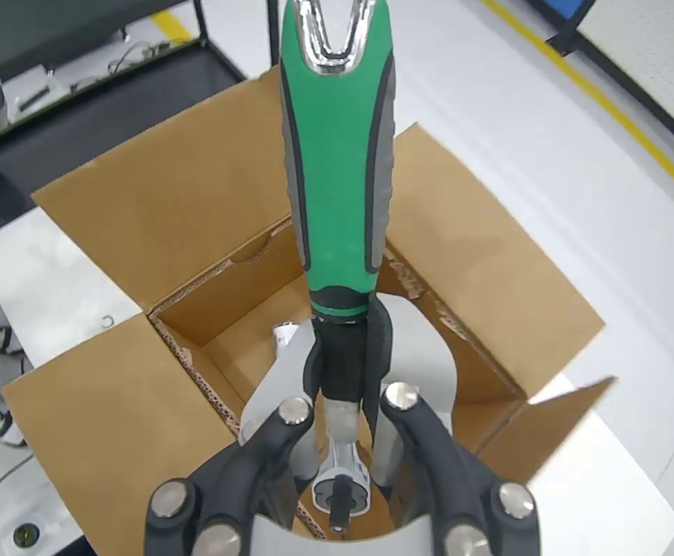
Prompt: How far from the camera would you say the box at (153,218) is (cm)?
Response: about 28.9 centimetres

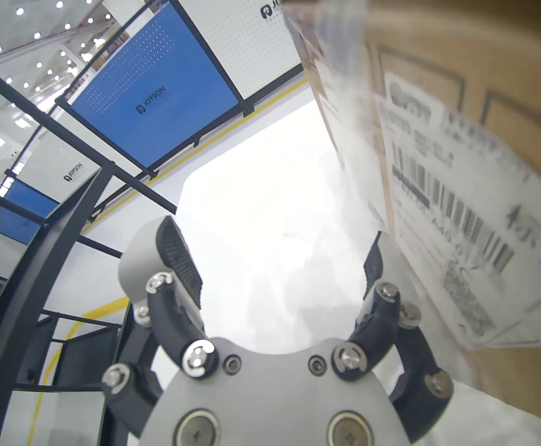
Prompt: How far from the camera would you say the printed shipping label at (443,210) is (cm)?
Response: about 6.3 centimetres

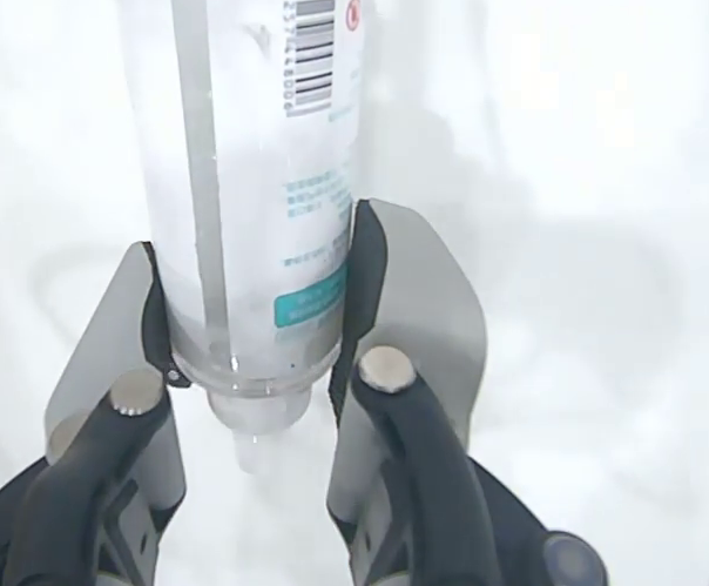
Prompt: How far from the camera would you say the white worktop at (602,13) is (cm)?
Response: about 12.6 centimetres

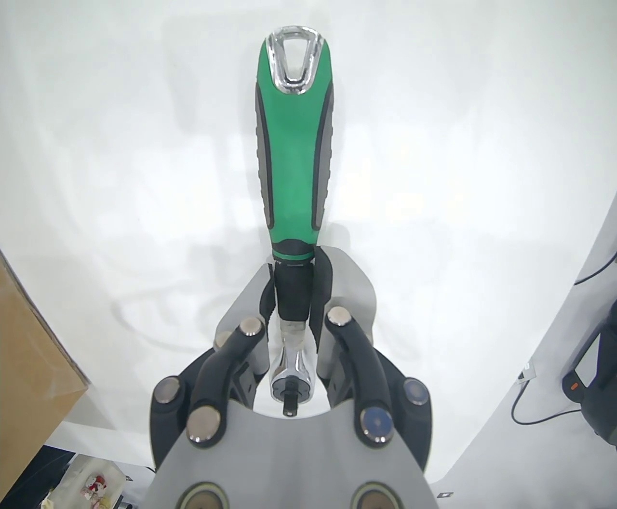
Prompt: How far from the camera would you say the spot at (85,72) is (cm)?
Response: about 9.1 centimetres

